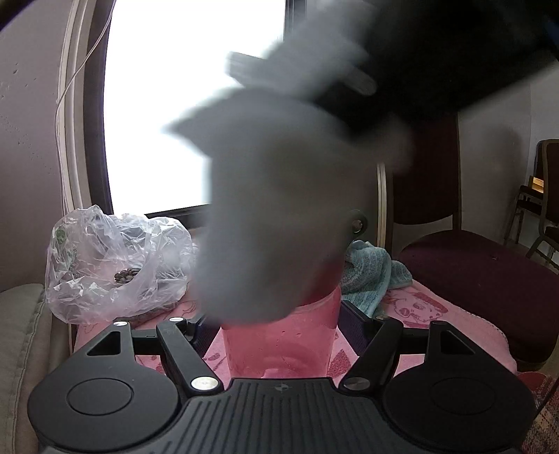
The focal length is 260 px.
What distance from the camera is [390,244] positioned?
19.84 inches

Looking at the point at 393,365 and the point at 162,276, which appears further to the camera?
the point at 162,276

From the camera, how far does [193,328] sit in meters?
0.102

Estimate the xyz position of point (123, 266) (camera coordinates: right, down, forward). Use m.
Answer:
(-0.232, 0.030, 0.321)

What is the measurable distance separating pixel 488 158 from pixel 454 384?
3.507ft

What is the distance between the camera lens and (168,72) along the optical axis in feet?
1.532

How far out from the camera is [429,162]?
1.543 ft

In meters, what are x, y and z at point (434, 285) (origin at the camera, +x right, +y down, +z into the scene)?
(0.256, 0.068, 0.391)

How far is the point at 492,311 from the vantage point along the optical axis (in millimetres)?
298

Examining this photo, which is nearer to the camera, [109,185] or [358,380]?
[358,380]

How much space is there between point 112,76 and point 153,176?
0.950ft

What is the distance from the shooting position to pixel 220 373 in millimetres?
223

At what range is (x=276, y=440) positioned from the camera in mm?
41

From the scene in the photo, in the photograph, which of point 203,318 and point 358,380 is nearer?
point 358,380

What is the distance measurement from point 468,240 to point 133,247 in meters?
0.711

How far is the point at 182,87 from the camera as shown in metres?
0.494

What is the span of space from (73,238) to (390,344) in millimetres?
353
